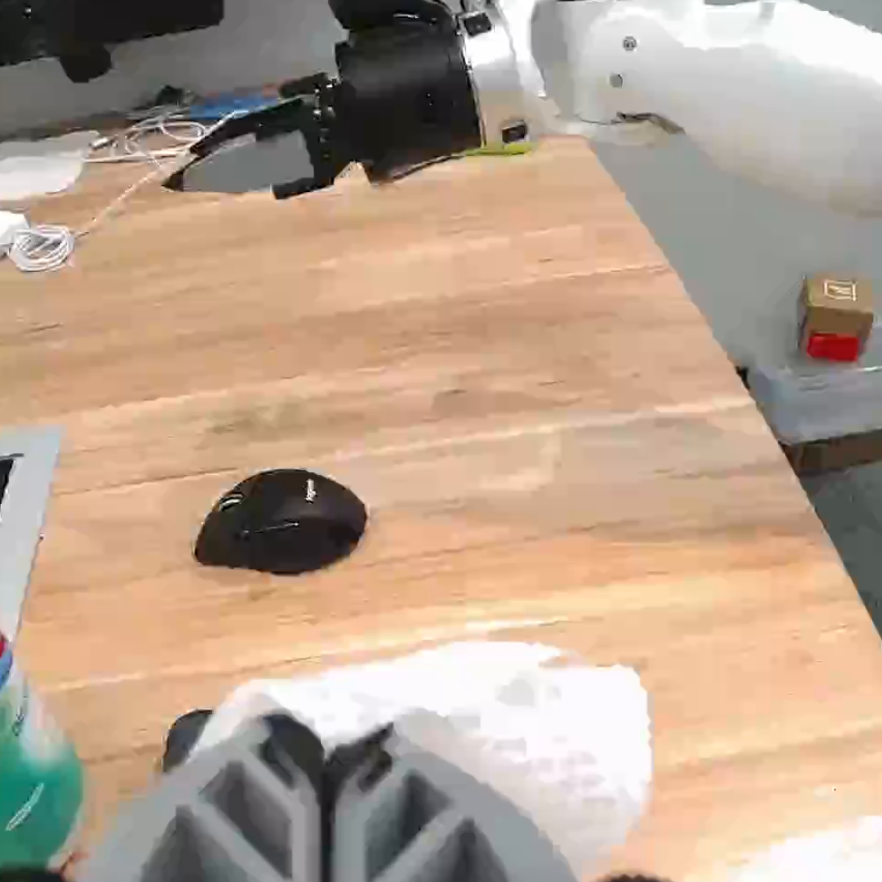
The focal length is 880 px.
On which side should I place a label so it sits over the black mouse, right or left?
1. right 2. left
2. left
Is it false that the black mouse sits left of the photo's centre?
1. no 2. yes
1. no
